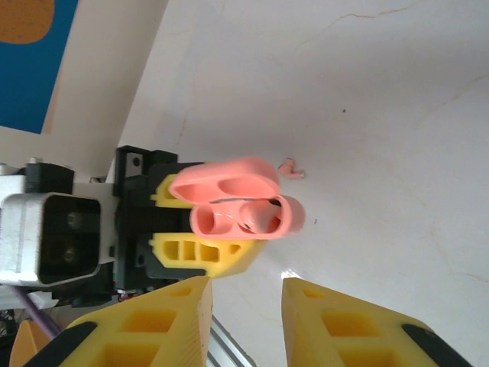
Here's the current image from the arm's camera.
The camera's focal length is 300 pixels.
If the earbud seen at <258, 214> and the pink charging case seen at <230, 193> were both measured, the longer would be the pink charging case.
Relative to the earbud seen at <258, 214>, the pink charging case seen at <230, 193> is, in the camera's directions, 13 mm to the left, 9 mm up and 10 mm forward.
